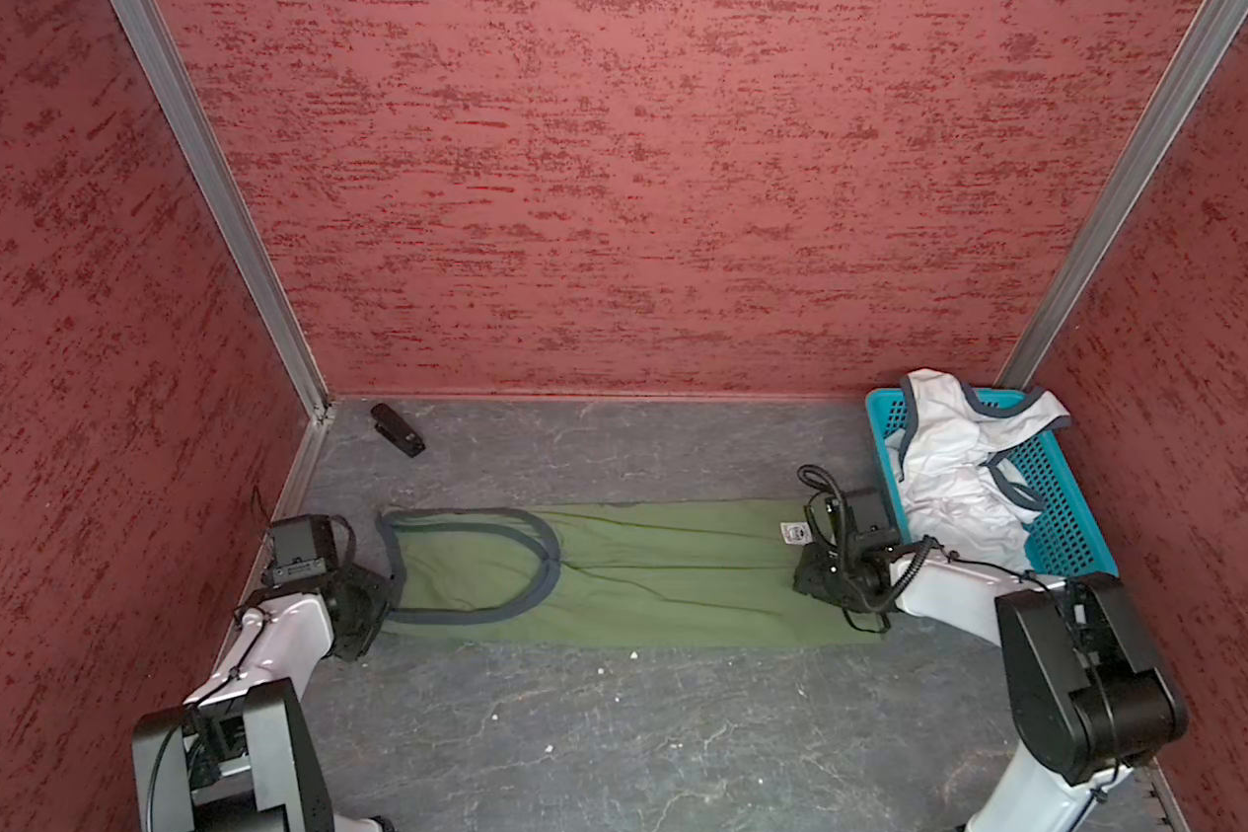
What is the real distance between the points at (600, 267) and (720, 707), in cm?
63.9
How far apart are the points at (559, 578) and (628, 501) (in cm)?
18.1
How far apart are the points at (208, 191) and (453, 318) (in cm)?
36.0
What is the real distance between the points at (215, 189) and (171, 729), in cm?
78.3
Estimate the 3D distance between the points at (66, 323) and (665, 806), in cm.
81.6
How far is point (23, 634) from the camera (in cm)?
66.2
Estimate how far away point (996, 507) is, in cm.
102.1
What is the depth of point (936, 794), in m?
0.84
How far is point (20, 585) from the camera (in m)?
0.66
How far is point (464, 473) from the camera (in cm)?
114.2
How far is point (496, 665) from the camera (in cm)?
93.3
